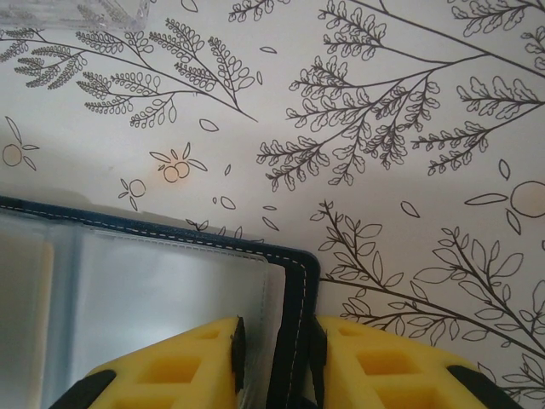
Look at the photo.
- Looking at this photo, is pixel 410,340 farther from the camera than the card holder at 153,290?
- no
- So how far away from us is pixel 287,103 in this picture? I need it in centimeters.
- It's about 9.3 centimeters away.
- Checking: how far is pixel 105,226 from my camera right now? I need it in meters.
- 0.102 meters from the camera.
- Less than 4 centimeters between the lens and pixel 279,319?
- no
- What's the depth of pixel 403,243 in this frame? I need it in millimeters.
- It's roughly 87 millimeters from the lens.
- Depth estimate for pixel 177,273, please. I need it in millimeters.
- Roughly 98 millimeters from the viewpoint.
